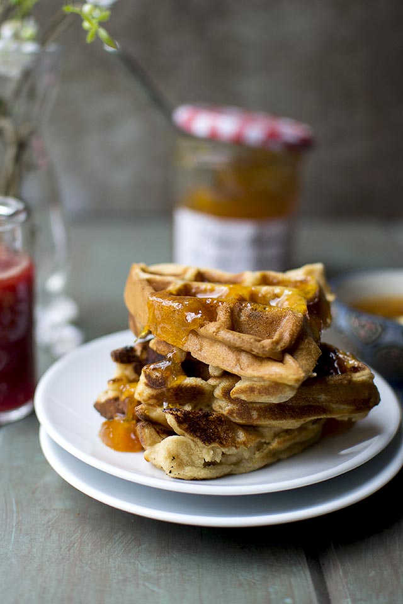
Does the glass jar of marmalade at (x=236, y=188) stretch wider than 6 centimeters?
Yep
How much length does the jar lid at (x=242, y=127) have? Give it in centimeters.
8.8 centimeters
